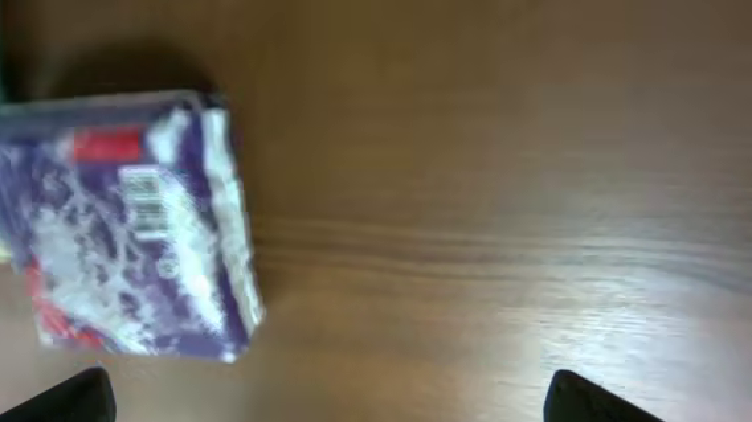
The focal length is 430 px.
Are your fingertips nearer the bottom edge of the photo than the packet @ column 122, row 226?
Yes.
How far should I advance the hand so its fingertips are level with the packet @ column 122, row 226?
About 11.1 cm along the axis.
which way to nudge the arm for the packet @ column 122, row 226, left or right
For the packet @ column 122, row 226, it's left.
